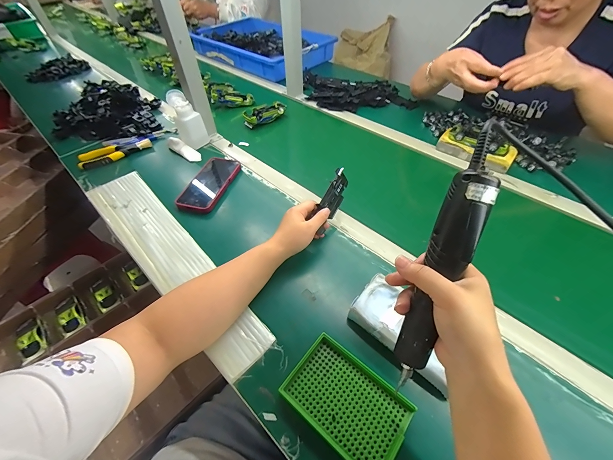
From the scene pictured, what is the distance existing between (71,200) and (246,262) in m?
0.78

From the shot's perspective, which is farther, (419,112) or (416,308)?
(419,112)

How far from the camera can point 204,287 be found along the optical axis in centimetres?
36.4

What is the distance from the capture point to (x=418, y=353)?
265 millimetres

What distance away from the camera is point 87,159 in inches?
25.71

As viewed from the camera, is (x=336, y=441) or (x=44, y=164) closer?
(x=336, y=441)

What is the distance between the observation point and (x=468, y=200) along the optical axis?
0.23 metres

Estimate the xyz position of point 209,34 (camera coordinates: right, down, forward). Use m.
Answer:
(-0.406, -0.818, 1.115)

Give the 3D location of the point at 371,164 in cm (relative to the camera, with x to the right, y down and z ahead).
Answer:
(21.3, -21.5, 87.5)

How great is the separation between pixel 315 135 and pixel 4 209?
86.6 cm

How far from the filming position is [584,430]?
1.003 ft

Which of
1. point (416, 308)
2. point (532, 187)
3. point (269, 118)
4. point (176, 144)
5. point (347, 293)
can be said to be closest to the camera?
point (416, 308)

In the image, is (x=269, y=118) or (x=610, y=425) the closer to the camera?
(x=610, y=425)

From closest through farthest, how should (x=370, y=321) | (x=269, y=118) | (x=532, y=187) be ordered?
(x=370, y=321) → (x=532, y=187) → (x=269, y=118)

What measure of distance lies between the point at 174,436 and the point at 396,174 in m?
0.85

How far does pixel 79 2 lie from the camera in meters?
1.65

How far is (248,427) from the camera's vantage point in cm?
45.5

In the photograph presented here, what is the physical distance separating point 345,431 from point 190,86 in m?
0.73

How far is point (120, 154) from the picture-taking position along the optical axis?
2.196 feet

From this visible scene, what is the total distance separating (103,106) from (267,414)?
907 mm

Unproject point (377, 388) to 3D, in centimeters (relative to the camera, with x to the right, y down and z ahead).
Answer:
(8.8, 19.6, 32.8)

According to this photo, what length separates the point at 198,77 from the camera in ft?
2.06

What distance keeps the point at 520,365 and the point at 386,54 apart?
1597mm
